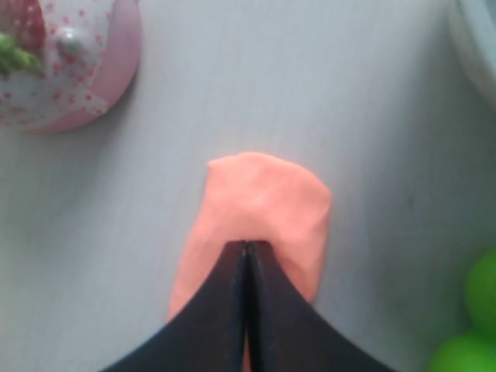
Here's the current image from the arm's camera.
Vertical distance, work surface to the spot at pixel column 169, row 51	0.0 cm
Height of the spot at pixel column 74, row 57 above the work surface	3.5 cm
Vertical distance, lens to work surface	12.9 cm
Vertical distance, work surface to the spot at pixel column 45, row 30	4.1 cm
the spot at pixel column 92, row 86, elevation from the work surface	2.5 cm
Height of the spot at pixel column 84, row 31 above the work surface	3.5 cm
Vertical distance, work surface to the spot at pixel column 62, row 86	3.2 cm
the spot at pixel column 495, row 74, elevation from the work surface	5.3 cm
